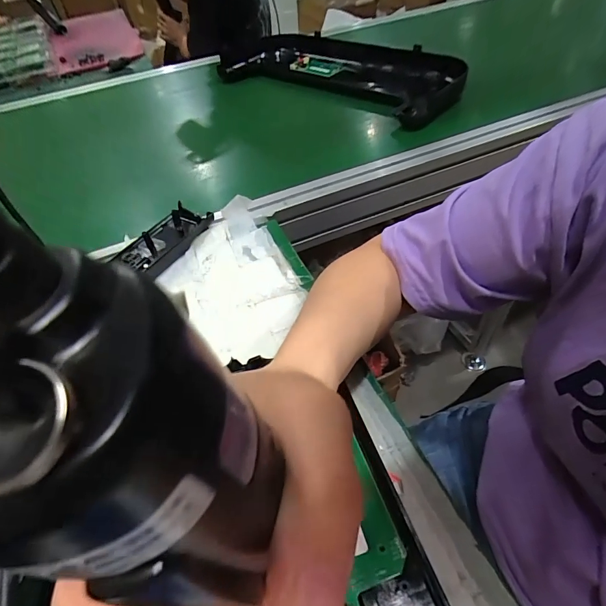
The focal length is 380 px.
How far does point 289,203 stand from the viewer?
0.494 metres

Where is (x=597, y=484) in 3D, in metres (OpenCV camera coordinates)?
(0.197, 0.122, 0.255)

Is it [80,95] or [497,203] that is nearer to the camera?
[497,203]

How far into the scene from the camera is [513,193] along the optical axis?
0.835 feet

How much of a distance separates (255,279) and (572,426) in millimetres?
295

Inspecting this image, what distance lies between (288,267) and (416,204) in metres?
0.275

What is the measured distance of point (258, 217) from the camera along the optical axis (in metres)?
0.482

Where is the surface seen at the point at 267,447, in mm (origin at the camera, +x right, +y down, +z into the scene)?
(-9, 36, 95)

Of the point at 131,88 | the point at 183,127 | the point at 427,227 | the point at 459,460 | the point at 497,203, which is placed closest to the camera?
the point at 497,203

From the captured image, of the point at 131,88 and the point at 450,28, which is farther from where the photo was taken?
the point at 450,28

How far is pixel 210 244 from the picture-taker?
0.444 meters

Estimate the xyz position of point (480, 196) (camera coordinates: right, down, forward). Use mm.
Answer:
(130, -79, 280)

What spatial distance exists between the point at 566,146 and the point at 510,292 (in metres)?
0.106

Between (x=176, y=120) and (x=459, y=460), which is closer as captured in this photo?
(x=459, y=460)

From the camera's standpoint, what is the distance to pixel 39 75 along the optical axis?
3.117 ft

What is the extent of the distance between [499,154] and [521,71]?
961mm

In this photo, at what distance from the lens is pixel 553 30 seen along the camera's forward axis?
1202mm

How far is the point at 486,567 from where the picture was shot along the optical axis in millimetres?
232

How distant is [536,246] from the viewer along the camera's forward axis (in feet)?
0.808

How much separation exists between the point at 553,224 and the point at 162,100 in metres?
0.863

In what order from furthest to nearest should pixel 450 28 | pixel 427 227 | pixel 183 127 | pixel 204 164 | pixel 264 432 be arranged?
1. pixel 450 28
2. pixel 183 127
3. pixel 204 164
4. pixel 427 227
5. pixel 264 432

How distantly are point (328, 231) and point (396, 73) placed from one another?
1.255 ft

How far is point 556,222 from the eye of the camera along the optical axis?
233 mm
